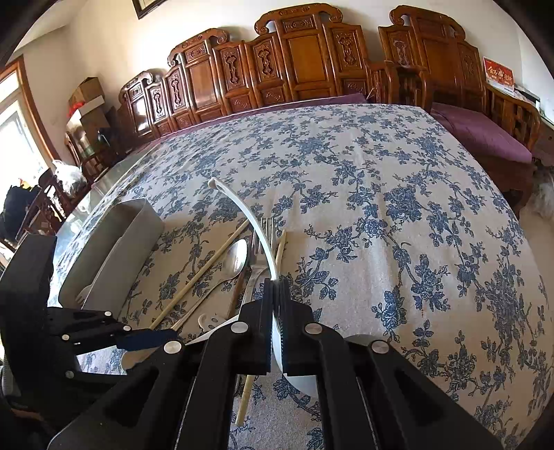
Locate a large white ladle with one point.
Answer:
(249, 214)

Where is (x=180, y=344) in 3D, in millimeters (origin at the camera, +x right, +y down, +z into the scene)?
(-37, 43, 69)

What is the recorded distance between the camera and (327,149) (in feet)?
1.137

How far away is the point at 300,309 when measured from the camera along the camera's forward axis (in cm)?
9.5

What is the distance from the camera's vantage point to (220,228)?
26.8 centimetres

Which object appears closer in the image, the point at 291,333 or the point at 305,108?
the point at 291,333

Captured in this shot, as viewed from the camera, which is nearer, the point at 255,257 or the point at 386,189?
the point at 255,257

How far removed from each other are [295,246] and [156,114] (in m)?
1.785

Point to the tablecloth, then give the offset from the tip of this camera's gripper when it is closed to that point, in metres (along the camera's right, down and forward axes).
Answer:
[398,207], offset (0.143, -0.067, 0.091)

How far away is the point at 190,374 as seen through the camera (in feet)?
0.214

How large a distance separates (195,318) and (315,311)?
0.377 feet

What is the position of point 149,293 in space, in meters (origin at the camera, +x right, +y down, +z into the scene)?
(-0.156, 0.073, 0.222)

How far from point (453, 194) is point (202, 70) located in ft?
5.068

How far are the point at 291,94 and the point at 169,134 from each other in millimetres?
958

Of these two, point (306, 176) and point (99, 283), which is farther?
point (306, 176)

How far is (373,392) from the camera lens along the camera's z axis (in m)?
0.053

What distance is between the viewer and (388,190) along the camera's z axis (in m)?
0.244

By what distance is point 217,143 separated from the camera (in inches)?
19.88

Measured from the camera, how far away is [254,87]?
1.081 m
